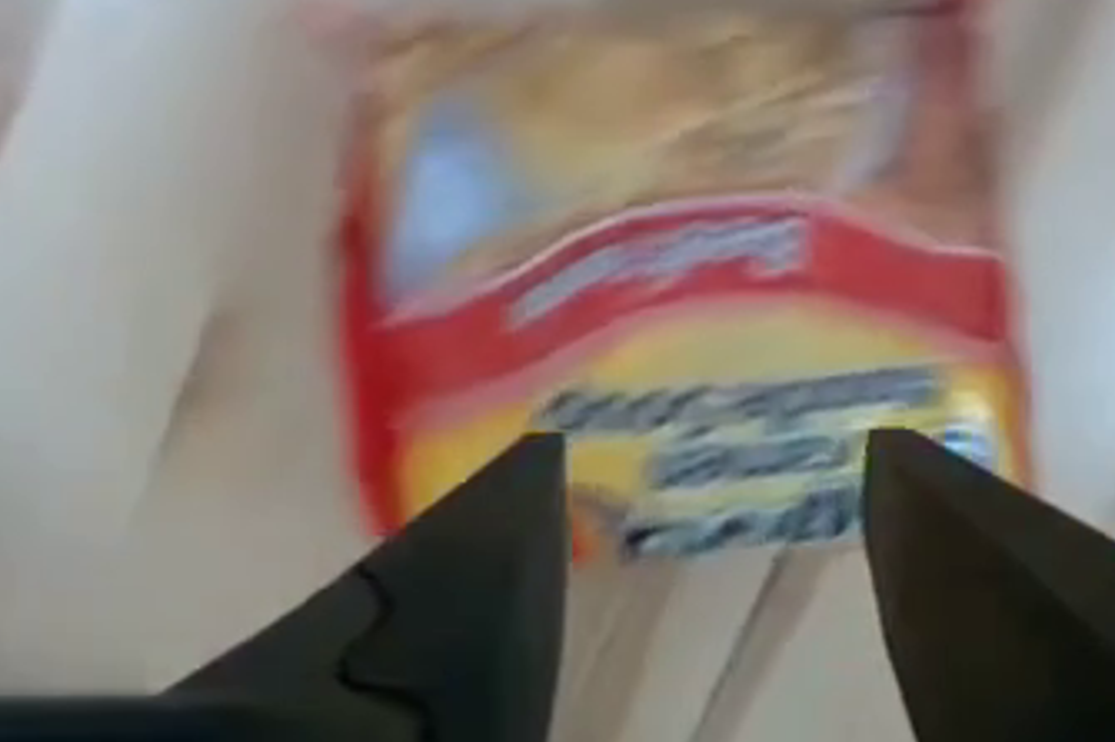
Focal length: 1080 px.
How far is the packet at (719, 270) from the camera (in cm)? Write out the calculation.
Real span: about 10.9 cm
Opposite edges: (345, 303), (998, 246)
Apparent span = sqrt((998 - 345)^2 + (303 - 246)^2) = 655 px
Distance = focal length * real span / apparent span = 1080 * 10.9 / 655 = 18.0 cm
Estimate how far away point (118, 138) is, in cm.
19.0
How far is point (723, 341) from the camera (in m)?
0.17
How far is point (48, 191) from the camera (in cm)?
18.9
